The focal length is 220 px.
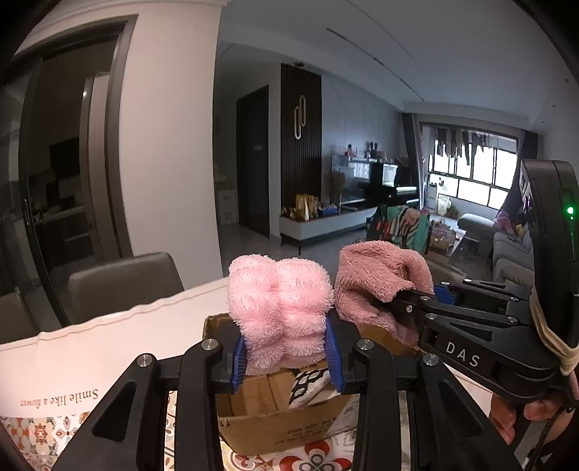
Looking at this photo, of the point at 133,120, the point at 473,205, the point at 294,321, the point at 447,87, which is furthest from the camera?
the point at 473,205

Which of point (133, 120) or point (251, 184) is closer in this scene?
point (133, 120)

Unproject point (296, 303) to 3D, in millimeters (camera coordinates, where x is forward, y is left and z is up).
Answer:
(97, -4, -25)

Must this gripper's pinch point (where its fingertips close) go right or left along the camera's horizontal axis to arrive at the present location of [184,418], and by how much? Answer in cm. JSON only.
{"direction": "left", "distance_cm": 2.8}

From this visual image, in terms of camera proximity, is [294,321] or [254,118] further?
[254,118]

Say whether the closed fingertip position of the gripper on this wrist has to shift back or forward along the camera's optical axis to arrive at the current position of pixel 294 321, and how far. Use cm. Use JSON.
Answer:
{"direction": "back", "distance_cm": 3.5}

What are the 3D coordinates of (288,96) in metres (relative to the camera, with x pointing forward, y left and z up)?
(2.203, -0.023, 1.762)

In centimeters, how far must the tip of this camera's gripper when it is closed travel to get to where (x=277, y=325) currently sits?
3.7

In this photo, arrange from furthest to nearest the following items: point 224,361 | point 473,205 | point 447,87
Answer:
point 473,205
point 447,87
point 224,361

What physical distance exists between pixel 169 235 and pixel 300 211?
1.556 meters

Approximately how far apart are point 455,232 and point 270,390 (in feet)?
7.369

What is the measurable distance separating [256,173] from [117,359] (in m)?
2.973

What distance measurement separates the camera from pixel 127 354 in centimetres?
32.9

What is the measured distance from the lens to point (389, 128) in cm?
356.2

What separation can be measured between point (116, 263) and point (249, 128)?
2969 millimetres

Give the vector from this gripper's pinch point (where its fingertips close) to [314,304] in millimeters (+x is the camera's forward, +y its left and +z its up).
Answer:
(-31, -13, 8)

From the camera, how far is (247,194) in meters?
3.338

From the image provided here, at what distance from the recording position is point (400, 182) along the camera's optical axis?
12.982 ft

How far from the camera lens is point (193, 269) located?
140.0 cm

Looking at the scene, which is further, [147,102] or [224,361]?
[147,102]

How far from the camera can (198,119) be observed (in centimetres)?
110.8

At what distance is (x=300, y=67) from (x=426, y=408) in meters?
3.080

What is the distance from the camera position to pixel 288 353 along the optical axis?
0.338 ft

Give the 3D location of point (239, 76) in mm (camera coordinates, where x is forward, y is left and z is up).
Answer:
(2398, 667, 2380)

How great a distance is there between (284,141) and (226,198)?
59.70 inches

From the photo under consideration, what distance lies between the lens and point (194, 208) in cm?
128.3

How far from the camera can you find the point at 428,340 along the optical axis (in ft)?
0.306
